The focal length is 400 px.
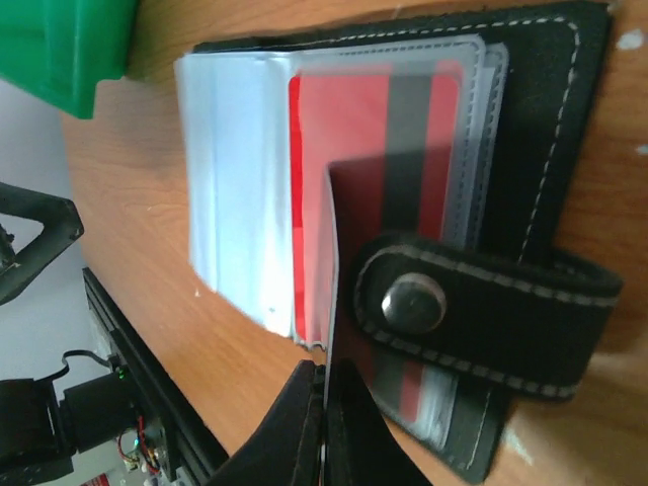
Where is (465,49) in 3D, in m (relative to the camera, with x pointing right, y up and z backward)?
(0.026, 0.035, -0.071)

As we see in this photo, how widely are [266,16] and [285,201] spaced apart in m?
0.063

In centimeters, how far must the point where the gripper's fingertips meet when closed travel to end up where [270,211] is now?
5.7

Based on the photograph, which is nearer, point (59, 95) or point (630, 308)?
point (630, 308)

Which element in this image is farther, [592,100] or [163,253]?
[163,253]

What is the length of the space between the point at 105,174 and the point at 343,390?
0.363 metres

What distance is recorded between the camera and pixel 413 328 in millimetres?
60

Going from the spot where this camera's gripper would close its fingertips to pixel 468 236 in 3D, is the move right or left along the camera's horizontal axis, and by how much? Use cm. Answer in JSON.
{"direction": "right", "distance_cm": 2.7}

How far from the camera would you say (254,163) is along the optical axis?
12.9 cm

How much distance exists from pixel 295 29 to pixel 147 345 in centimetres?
32.2

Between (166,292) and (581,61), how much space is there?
27.0 centimetres

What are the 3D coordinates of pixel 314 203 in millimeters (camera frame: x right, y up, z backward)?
(-3, 11, -111)

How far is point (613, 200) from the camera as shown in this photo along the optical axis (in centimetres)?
6.5

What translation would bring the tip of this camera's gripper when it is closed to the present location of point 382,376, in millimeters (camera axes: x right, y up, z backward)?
(14, -3, -8)

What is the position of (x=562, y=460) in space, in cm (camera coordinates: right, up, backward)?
(4.9, -4.5, -8.0)

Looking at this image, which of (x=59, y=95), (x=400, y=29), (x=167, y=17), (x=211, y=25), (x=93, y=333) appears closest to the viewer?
(x=400, y=29)

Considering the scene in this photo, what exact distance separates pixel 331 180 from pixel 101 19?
0.176 metres

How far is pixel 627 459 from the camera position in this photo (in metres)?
0.070

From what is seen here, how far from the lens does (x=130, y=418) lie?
0.383m

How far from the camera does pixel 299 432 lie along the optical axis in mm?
59

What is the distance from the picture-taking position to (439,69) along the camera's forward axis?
2.95 inches

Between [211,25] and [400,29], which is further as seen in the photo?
[211,25]

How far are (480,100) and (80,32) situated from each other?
0.208m

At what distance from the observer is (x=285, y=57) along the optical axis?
0.107 meters

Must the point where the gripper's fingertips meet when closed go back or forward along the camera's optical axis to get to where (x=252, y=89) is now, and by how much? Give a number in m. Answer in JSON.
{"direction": "forward", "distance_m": 0.025}

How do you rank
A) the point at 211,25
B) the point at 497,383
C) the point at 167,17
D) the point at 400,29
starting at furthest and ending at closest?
1. the point at 167,17
2. the point at 211,25
3. the point at 400,29
4. the point at 497,383

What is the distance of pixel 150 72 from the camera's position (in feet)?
0.736
